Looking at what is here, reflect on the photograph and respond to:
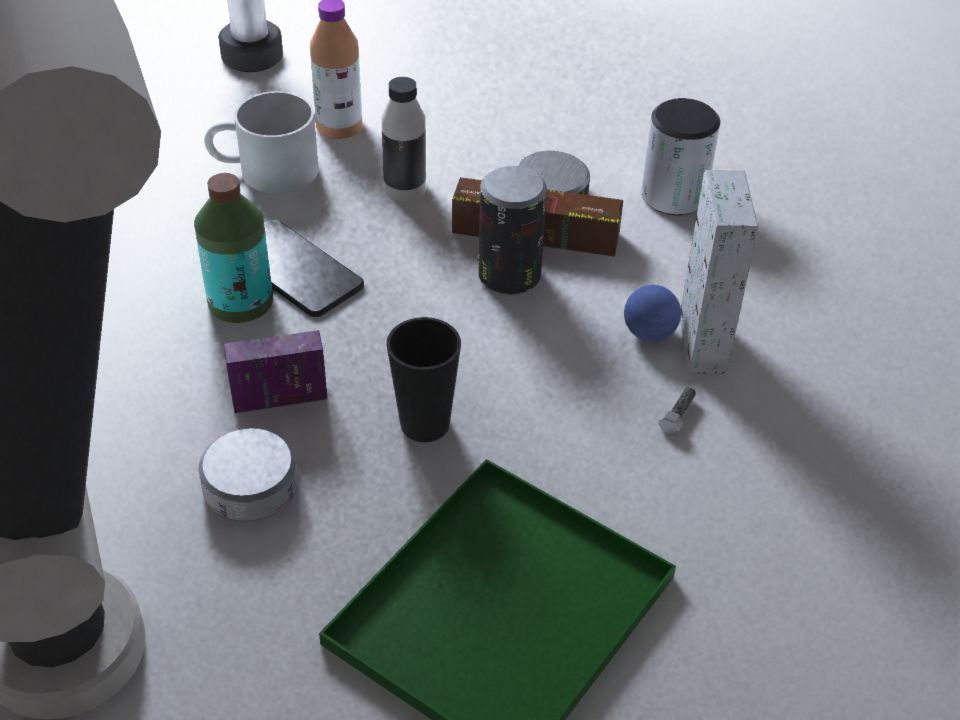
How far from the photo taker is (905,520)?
3.890ft

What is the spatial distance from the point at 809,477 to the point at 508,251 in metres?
0.368

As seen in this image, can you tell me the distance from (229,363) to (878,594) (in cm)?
60.4

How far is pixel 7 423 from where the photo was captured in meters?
0.849

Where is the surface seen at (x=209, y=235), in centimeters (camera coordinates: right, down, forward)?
(-25.8, -11.9, 127.4)

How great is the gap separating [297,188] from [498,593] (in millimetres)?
587

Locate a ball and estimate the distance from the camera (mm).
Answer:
(652, 313), 1300 mm

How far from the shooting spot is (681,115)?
142.8 centimetres

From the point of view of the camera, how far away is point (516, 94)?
1.643m

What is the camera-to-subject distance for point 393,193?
58.57 inches

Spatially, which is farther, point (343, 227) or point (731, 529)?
point (343, 227)

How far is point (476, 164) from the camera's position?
1541mm

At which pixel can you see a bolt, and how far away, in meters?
[675, 415], 1.244 meters

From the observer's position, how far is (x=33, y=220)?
0.747 m

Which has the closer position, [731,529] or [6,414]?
[6,414]

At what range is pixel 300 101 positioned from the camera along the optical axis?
4.916 feet

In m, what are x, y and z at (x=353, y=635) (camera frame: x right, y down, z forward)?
(-0.103, 0.224, 1.087)

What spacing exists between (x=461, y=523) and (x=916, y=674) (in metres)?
0.396

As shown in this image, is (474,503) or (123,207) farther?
(123,207)
